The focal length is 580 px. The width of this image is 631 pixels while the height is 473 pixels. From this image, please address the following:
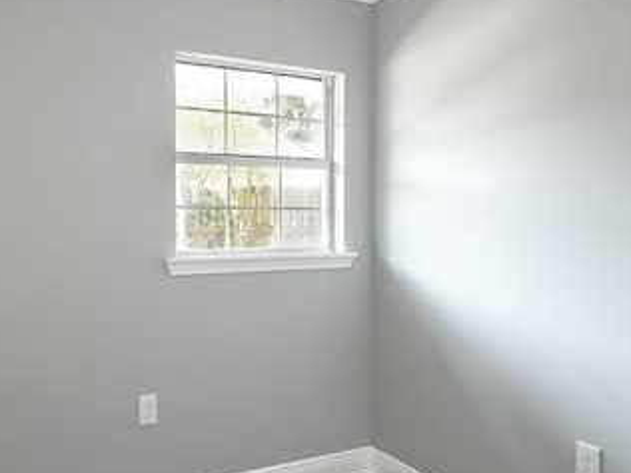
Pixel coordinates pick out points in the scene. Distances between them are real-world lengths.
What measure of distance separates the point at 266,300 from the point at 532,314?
1.14 meters

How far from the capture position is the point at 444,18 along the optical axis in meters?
2.62

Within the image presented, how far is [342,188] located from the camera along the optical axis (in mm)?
3000

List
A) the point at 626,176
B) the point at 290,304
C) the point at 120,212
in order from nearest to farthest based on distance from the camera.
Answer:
the point at 626,176 → the point at 120,212 → the point at 290,304

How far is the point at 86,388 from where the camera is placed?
231cm

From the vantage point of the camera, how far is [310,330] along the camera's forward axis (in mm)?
2890

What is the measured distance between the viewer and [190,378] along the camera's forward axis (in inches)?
101

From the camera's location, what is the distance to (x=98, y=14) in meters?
2.30

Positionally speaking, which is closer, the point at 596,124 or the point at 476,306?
the point at 596,124

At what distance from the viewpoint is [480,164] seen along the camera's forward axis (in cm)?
248

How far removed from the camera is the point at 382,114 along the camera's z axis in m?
3.00

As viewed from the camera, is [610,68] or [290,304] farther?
[290,304]

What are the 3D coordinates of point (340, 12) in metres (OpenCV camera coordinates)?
(0.12, -1.14, 2.94)

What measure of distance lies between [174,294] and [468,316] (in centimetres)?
127

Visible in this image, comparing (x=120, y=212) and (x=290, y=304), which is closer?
(x=120, y=212)

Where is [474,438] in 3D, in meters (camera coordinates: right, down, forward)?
(0.65, 0.84, 2.53)

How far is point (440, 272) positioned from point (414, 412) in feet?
2.30

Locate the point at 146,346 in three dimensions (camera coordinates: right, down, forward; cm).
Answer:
(-74, 47, 245)

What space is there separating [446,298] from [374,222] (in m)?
0.61

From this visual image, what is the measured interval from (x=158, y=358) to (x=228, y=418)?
45 cm

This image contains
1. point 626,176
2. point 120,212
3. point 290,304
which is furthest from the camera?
point 290,304

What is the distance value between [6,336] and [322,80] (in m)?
1.93

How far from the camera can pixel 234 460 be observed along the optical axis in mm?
2676
